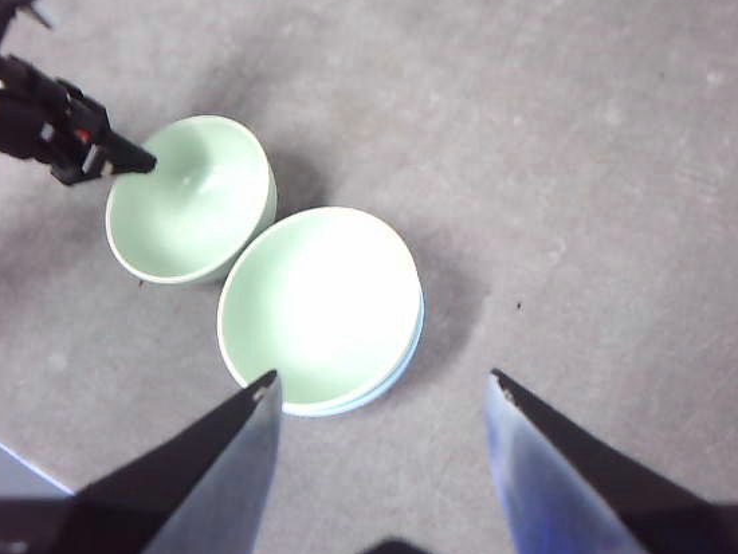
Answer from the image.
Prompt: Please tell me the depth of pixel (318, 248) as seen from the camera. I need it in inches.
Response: 17.0 inches

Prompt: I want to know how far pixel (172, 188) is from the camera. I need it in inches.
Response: 19.8 inches

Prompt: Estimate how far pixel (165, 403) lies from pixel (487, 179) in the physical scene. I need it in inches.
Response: 11.8 inches

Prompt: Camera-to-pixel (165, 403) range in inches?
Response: 17.7 inches

